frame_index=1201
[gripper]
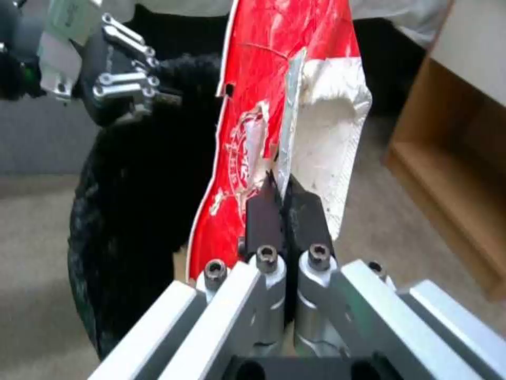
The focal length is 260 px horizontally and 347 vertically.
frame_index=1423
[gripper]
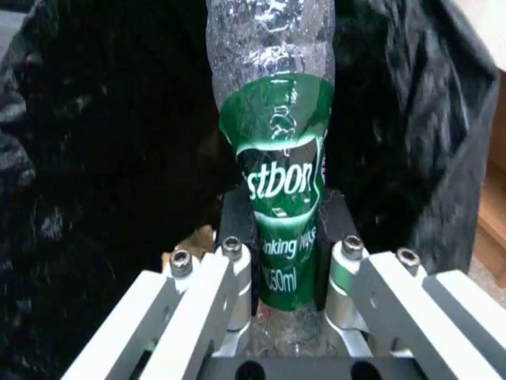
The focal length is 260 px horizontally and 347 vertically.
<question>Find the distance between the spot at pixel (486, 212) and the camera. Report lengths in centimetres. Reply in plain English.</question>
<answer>Estimated at 58.9 centimetres.</answer>
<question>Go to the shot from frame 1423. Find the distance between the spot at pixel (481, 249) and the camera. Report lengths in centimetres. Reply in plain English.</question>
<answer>Maybe 58.4 centimetres.</answer>
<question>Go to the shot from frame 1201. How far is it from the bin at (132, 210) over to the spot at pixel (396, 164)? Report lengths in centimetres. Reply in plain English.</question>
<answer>Estimated: 76.8 centimetres.</answer>
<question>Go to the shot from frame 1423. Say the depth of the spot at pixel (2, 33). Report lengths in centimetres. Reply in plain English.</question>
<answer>It's about 40.7 centimetres away.</answer>
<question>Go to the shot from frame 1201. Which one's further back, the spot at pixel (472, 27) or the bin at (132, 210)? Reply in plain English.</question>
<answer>The spot at pixel (472, 27) is the more distant one.</answer>
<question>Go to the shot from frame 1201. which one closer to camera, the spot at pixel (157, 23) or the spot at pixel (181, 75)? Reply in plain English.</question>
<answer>Closer: the spot at pixel (181, 75)</answer>
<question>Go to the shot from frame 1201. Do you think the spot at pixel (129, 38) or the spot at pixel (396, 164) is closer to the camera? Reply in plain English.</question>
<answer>That would be the spot at pixel (129, 38).</answer>
